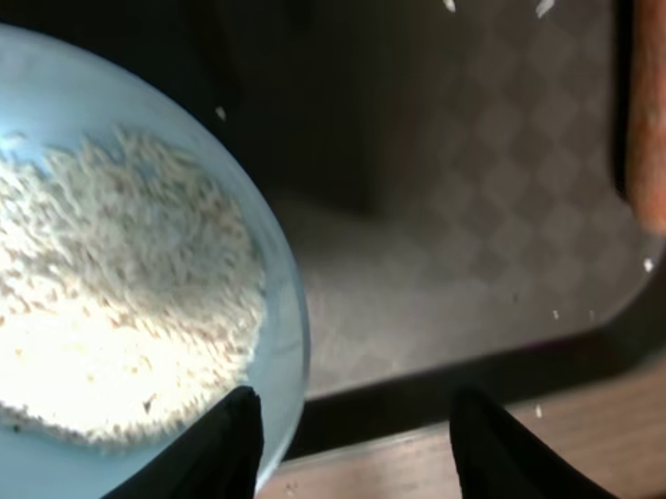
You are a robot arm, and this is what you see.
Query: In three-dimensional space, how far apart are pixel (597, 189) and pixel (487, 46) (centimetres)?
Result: 5.7
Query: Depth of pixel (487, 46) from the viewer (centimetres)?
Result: 12.5
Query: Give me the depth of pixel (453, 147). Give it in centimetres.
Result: 13.2
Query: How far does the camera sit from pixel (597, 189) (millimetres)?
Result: 139
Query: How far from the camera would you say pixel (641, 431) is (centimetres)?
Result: 17.1
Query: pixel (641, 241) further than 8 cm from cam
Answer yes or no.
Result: Yes
